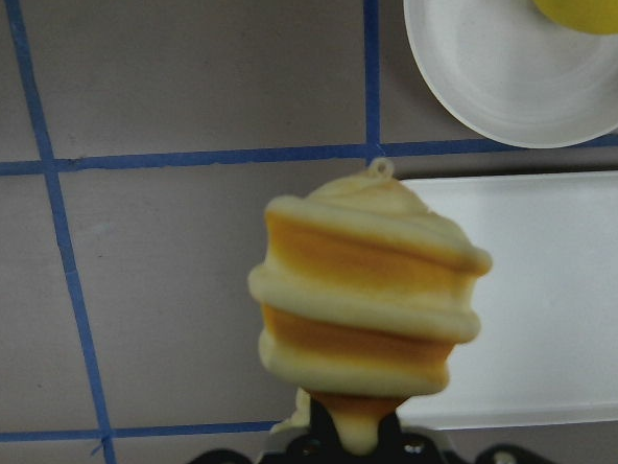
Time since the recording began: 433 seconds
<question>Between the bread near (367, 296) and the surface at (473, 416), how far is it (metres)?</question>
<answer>0.369 m</answer>
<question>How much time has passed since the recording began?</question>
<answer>433 seconds have passed since the recording began.</answer>
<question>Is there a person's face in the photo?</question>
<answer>No, there is no face in the photo.</answer>
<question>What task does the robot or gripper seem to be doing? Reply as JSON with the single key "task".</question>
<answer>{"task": "picking up or moving a soft-looking cream and orange spiral object"}</answer>
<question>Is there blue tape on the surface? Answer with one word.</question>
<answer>Yes</answer>
